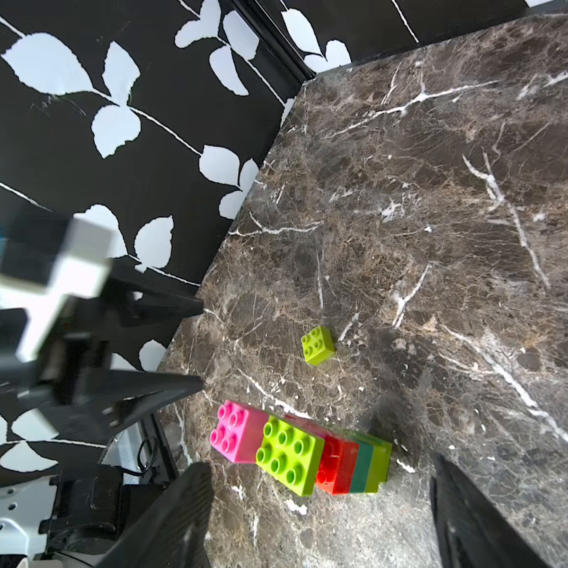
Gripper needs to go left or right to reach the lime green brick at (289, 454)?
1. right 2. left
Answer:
2.
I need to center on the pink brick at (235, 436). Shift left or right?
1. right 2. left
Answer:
2.
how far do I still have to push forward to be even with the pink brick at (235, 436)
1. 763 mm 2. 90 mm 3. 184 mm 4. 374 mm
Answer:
2.
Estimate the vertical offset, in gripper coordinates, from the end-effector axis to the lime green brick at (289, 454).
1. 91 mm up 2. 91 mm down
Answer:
2.
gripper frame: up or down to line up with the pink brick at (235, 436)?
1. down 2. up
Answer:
1.
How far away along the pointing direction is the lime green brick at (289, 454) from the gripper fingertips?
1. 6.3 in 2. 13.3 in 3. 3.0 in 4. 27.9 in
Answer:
3.
